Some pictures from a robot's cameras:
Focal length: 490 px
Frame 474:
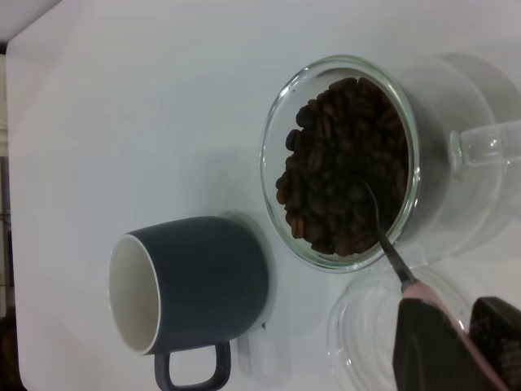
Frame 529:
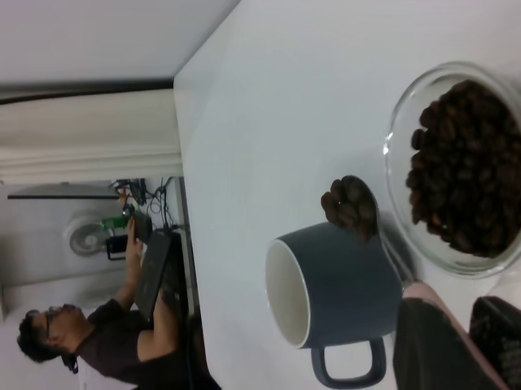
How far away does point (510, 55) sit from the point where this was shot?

26.2cm

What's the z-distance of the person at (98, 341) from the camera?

196.4cm

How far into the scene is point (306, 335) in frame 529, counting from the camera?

32.4cm

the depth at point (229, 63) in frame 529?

64.8cm

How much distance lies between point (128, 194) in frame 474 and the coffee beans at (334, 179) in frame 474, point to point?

33.5cm

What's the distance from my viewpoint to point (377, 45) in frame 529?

36.2cm

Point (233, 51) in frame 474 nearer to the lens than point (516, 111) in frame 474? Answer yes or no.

no

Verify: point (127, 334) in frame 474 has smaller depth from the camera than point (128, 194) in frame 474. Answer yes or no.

yes

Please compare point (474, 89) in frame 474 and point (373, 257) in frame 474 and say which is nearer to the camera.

point (373, 257) in frame 474

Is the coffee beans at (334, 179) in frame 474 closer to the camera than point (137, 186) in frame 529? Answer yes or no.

yes

